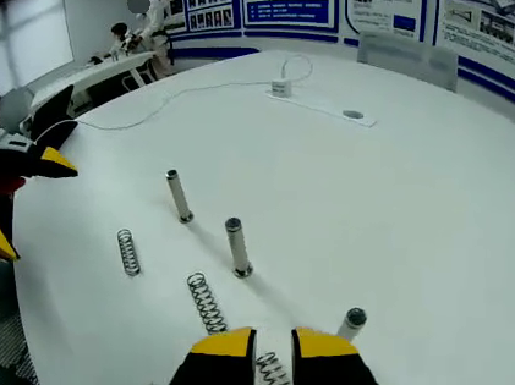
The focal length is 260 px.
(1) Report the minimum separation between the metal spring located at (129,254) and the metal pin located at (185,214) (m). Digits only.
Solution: 0.055
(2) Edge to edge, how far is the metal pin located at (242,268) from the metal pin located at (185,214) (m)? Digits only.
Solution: 0.079
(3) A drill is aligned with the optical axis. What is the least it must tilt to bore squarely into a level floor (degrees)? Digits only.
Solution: 51
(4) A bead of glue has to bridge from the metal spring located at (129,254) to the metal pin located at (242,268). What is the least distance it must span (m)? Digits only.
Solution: 0.092
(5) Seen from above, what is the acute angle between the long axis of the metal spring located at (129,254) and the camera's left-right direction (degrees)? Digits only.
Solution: 59
